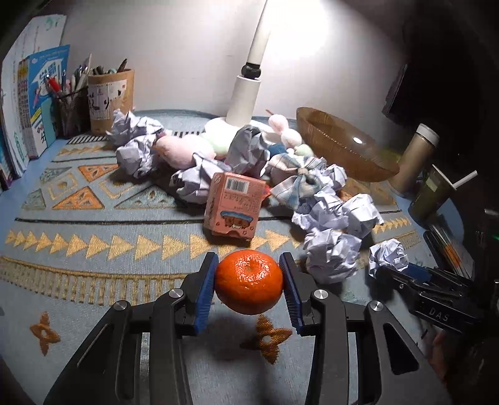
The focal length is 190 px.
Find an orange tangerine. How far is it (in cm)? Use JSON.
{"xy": [250, 291], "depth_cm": 8.8}
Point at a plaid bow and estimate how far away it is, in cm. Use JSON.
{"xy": [299, 180], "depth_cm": 21.6}
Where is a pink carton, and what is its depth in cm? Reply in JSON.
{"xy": [234, 205], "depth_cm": 17.4}
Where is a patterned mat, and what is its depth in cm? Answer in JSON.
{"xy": [93, 249], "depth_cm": 13.6}
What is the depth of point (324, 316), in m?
0.062
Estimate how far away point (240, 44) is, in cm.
28.5
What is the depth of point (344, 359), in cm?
4.0
